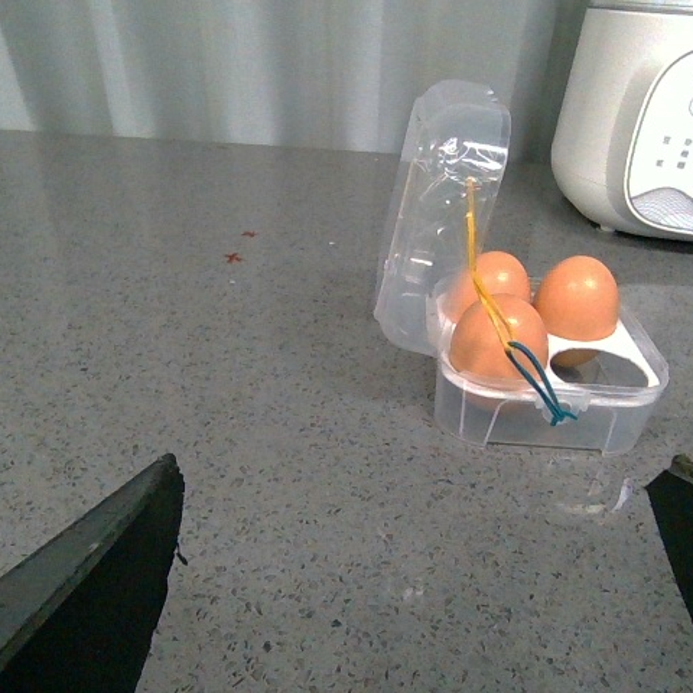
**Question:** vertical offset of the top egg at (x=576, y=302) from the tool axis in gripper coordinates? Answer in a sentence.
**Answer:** The up/down offset of the top egg at (x=576, y=302) from the tool axis, in the gripper's frame, is 5.0 cm down.

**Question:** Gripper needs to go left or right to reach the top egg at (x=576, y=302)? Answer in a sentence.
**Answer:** In this image, the top egg at (x=576, y=302) sits on the gripper's right.

